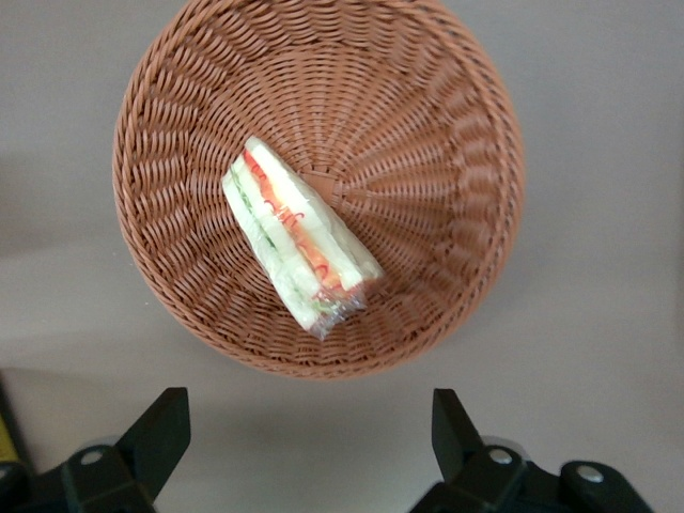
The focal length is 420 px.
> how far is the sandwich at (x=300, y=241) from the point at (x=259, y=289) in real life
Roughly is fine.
12 cm.
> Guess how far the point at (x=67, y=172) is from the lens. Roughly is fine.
35 cm.
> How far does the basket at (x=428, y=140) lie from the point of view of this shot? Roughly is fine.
32 cm.
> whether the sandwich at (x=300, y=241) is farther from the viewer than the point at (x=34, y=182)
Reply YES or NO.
NO.
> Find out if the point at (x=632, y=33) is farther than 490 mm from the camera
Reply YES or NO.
NO.
